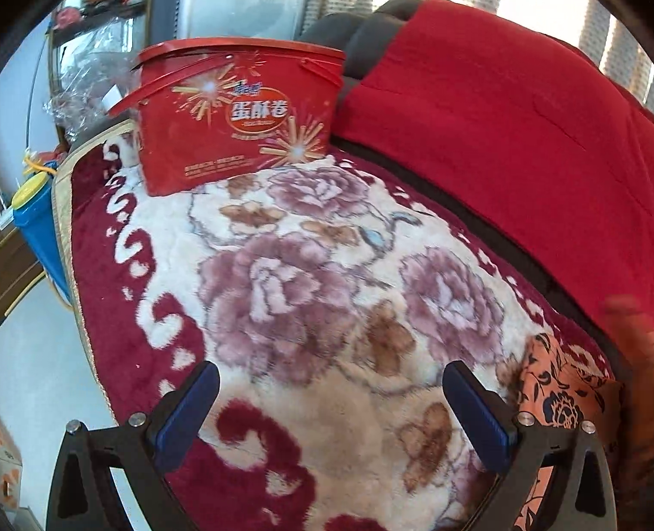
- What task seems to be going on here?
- It may be handling or tidying the cloths, but the exact task isn't clear.
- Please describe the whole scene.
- A thick cream and maroon blanket with a floral pattern is spread over a piece of furniture, with a red container with Chinese writing on top of it. A plain red cloth is draped over the dark tufted backrest behind, and an orange patterned cloth lies to the right. Two dark gripper fingers with blue pads reach in from the bottom of the image.
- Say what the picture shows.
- A gripper is held over a flowery blanket that has a red snack container on it, with red and orange cloths nearby.
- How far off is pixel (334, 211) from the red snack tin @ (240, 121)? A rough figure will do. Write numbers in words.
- Six inches
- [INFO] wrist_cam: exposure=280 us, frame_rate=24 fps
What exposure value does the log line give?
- 280 us
